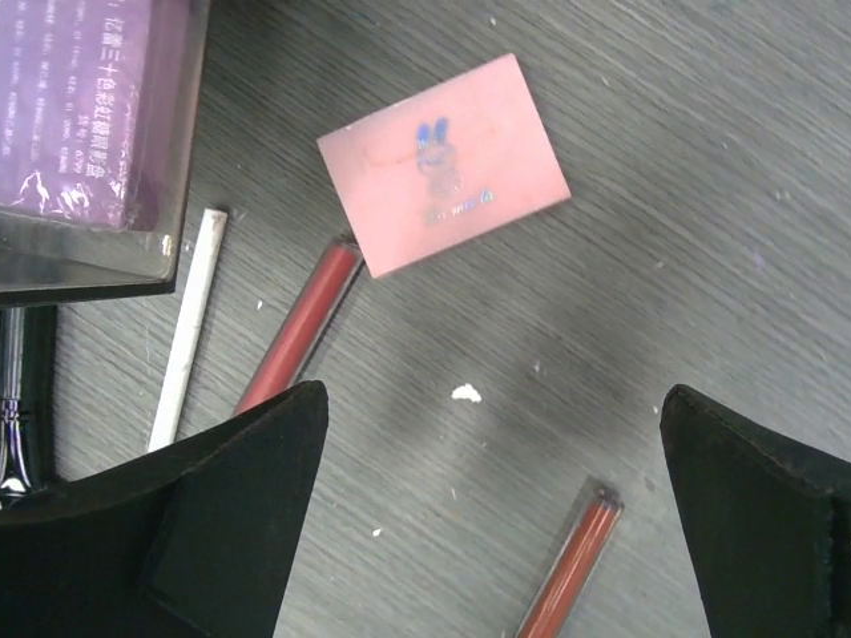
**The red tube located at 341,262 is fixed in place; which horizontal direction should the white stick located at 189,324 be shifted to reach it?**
Right.

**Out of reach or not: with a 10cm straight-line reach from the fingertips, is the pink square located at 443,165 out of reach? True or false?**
False.

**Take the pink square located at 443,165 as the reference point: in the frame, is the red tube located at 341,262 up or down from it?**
Down.

